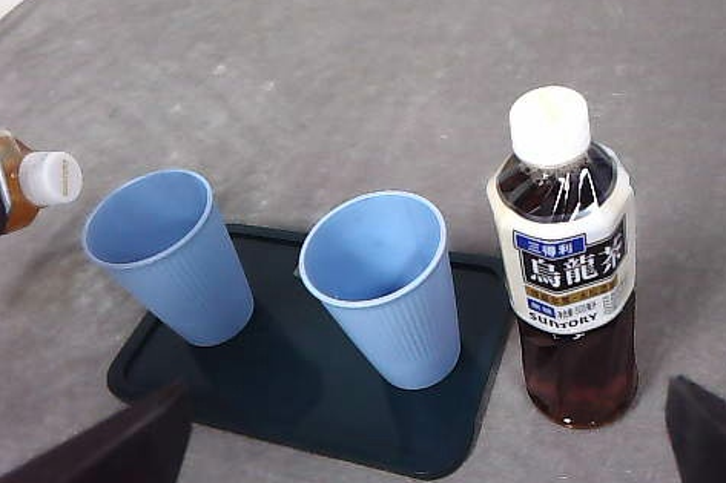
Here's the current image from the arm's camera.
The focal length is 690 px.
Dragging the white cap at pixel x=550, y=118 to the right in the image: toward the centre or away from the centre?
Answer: away from the centre
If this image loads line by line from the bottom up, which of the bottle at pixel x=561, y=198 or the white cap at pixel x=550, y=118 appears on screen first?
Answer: the bottle
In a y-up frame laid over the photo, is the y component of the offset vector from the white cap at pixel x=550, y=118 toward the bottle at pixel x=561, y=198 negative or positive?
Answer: negative
